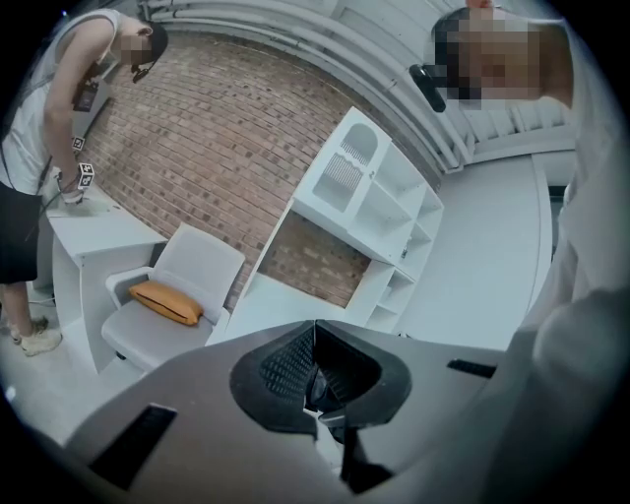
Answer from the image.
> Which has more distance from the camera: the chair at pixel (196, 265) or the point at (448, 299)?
The point at (448, 299)
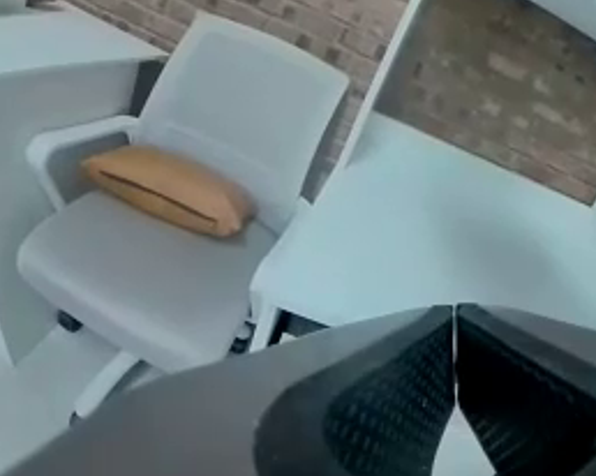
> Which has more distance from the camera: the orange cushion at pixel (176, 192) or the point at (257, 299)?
The orange cushion at pixel (176, 192)
